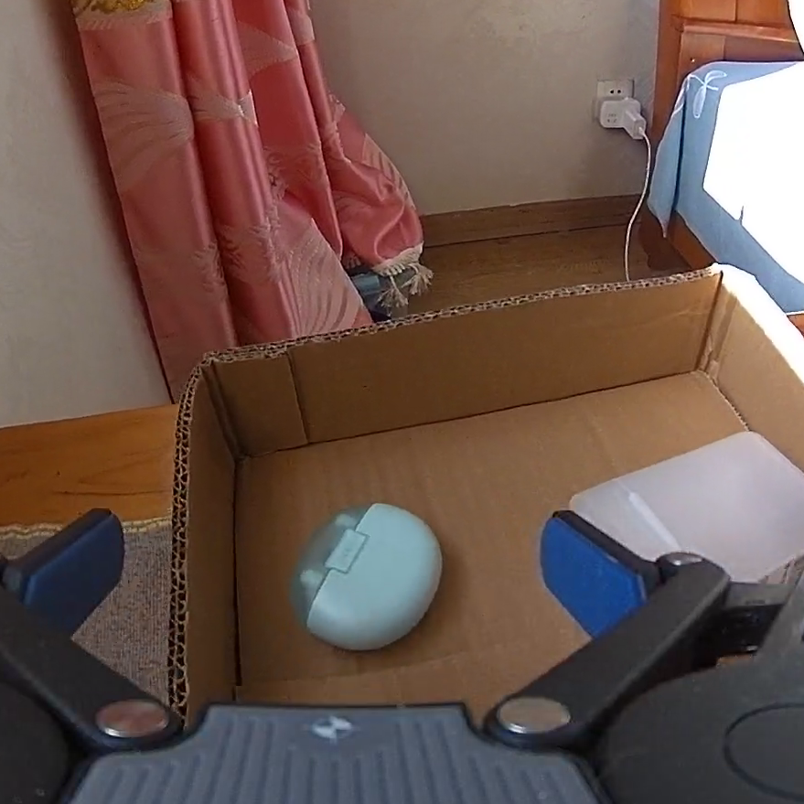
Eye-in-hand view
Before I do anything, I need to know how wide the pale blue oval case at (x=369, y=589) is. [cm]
Roughly 5cm

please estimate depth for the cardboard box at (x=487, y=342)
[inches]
Roughly 11in

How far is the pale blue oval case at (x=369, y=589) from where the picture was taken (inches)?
Roughly 9in

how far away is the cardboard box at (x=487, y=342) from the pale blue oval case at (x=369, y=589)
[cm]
Roughly 12cm

